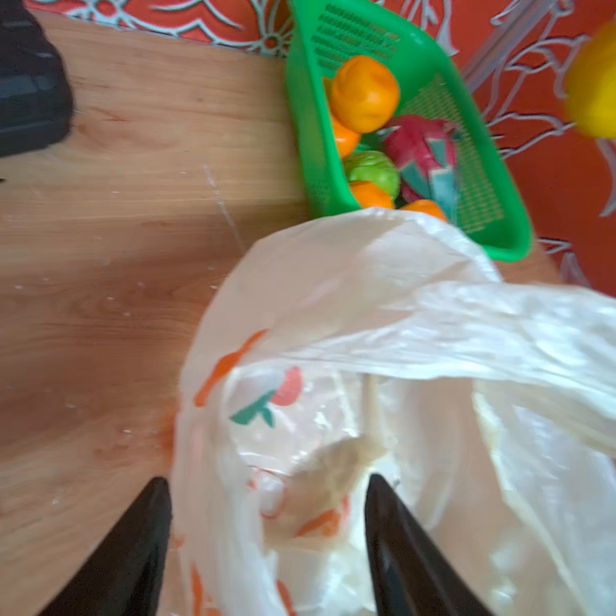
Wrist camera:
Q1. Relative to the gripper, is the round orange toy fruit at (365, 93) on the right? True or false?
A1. true

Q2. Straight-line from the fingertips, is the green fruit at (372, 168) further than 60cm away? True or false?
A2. false

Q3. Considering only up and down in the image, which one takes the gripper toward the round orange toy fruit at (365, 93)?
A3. up

